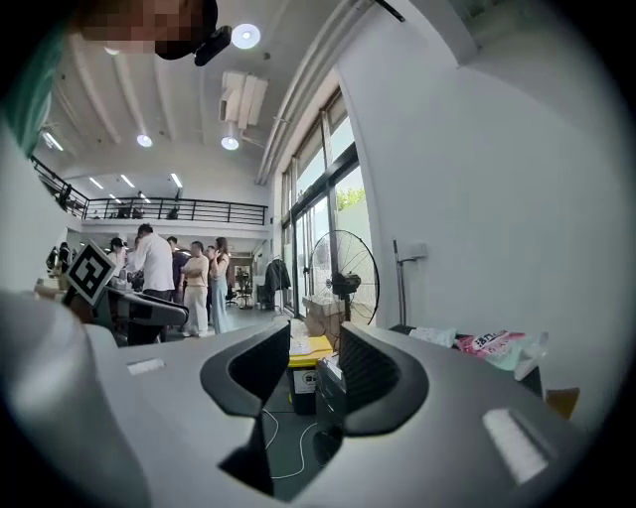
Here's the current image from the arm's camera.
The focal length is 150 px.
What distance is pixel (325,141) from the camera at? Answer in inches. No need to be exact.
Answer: 90 inches
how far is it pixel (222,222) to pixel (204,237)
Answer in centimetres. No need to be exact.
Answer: 76 centimetres
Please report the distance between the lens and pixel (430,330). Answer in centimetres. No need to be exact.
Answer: 44 centimetres
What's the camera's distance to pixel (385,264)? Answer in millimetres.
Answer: 1029 millimetres
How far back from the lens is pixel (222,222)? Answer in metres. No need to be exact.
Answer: 4.01 metres
